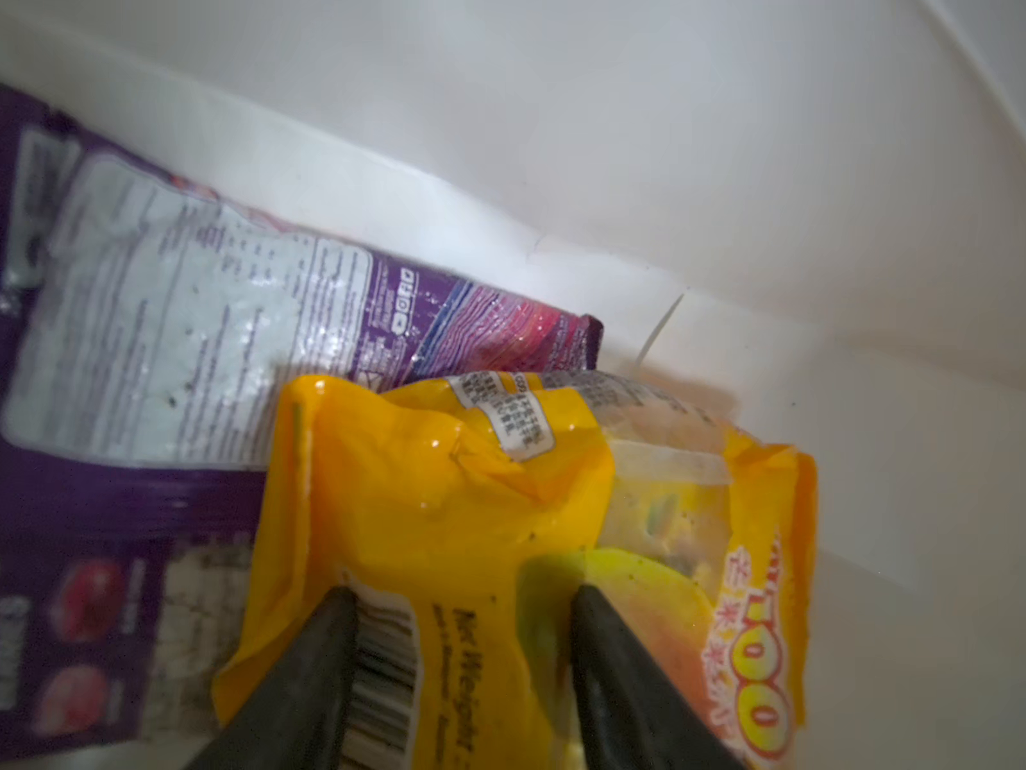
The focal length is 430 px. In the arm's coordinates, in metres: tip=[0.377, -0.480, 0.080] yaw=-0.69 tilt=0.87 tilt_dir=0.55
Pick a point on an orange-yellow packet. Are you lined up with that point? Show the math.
Orange-yellow packet: pixel (459, 495)
Spot straight below the gripper: (455, 615)
Error right in the image ≈ -0.006 m
Error up in the image ≈ 0.023 m
Image right, in the arm's axes = (cos(yaw), sin(yaw)) = (cos(-0.69), sin(-0.69)) = (0.771, -0.637)
Image up, in the arm's axes = (-sin(yaw), cos(yaw)) = (0.637, 0.771)
Move = error right × image right + error up × image up = -0.006 × (0.771, -0.637) + 0.023 × (0.637, 0.771) = (0.010, 0.022) m
Target = tip + move = (0.377, -0.480) + (0.010, 0.022) = (0.387, -0.458) m
Length of the move = √(0.010² + 0.022²) = 0.024 m
Lined up (within 0.02 m)? 0.024 ≥ 0.02, so no
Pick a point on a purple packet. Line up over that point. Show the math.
Purple packet: pixel (92, 402)
Spot straight below the gripper: (455, 615)
Error right in the image ≈ -0.079 m
Error up in the image ≈ 0.040 m
Image right, in the arm's axes = (cos(yaw), sin(yaw)) = (cos(-0.69), sin(-0.69)) = (0.771, -0.637)
Image up, in the arm's axes = (-sin(yaw), cos(yaw)) = (0.637, 0.771)
Move = error right × image right + error up × image up = -0.079 × (0.771, -0.637) + 0.040 × (0.637, 0.771) = (-0.035, 0.081) m
Target = tip + move = (0.377, -0.480) + (-0.035, 0.081) = (0.342, -0.399) m
Length of the move = √((-0.035)² + 0.081²) = 0.088 m
Lined up before the move (within 0.02 m)? 0.088 ≥ 0.02, so no
